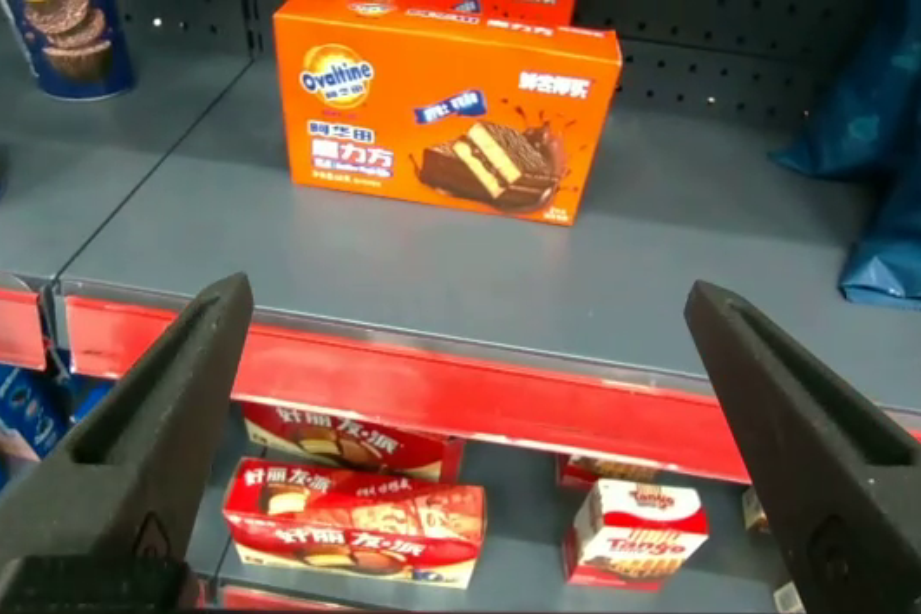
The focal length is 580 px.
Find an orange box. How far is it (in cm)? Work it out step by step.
Position in the image: (444, 103)
Opposite edges: (280, 79), (600, 130)
Apparent size = √((600 - 280)² + (130 - 79)²) = 324 px
True size ≈ 17.0 cm
Depth = focal length × true size / apparent size = 580 × 17.0 / 324 = 30.4 cm
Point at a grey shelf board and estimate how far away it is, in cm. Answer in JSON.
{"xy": [75, 150], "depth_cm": 36.0}
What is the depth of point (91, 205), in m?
0.323
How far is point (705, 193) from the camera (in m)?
0.398
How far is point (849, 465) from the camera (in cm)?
7.7
